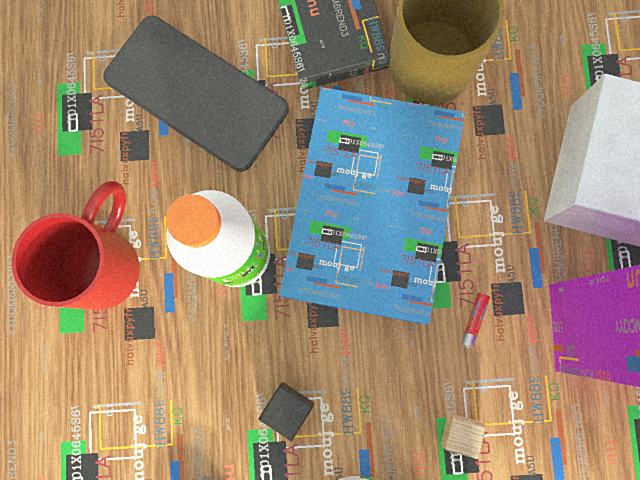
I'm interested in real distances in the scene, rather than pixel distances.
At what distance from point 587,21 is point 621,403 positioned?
1.053ft

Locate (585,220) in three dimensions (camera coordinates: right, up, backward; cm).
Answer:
(20.4, 1.5, -49.9)

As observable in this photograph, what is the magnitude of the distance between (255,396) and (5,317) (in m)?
0.218

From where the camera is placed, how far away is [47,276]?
510mm

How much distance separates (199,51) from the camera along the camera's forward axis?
558mm

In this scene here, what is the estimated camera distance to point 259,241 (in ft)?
1.535

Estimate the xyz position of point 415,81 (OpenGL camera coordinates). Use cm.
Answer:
(7.6, 12.6, -51.7)

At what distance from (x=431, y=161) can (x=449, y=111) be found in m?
0.044

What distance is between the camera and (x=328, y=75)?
54.1 cm

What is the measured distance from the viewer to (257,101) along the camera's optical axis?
55.0 cm

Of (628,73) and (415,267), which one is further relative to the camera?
(628,73)

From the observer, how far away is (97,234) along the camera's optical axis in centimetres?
46.3

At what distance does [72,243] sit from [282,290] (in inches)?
7.13

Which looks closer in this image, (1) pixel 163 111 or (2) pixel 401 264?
(2) pixel 401 264

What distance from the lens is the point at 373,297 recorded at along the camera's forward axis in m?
0.510

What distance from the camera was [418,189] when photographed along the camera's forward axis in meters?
0.521

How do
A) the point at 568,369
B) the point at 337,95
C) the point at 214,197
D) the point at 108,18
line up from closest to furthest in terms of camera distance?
the point at 214,197 → the point at 568,369 → the point at 337,95 → the point at 108,18
